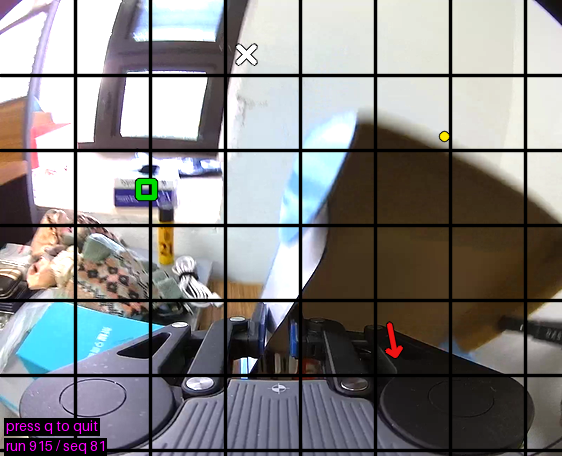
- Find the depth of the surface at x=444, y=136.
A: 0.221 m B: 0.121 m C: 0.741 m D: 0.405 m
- D: 0.405 m
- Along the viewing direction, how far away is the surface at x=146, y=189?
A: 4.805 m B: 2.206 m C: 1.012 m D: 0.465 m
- D: 0.465 m
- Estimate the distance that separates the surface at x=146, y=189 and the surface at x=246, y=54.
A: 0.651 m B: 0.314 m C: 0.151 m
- B: 0.314 m
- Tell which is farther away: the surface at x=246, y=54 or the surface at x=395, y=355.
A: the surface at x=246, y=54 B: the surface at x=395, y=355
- A: the surface at x=246, y=54
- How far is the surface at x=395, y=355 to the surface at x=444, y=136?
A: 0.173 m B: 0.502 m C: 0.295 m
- B: 0.502 m
